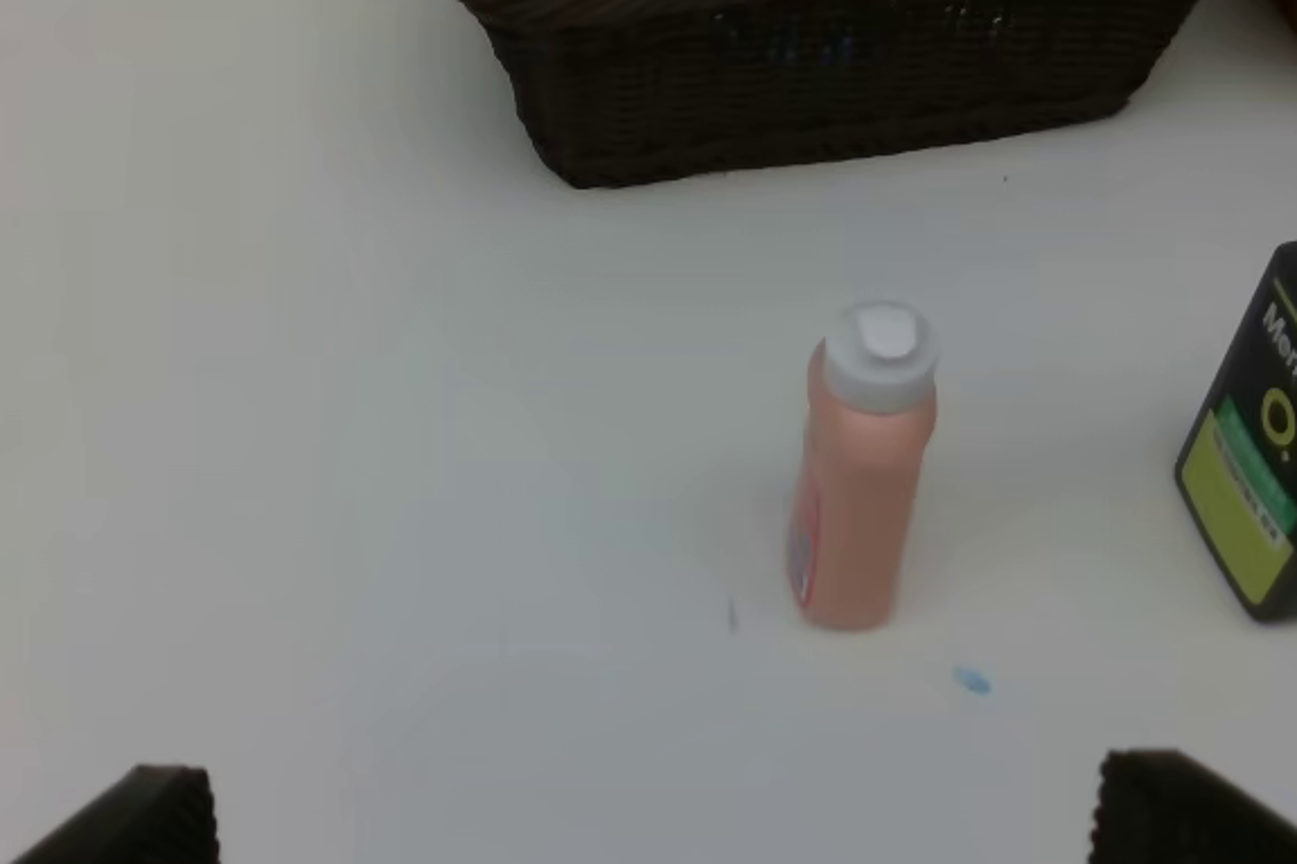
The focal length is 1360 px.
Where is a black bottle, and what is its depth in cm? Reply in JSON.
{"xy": [1266, 465], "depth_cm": 39.0}
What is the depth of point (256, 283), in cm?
51.7
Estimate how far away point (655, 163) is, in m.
0.531
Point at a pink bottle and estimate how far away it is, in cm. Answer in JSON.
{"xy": [869, 470], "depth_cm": 35.7}
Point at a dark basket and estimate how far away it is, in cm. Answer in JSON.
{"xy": [826, 80], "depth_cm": 50.7}
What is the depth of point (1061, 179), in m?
0.541
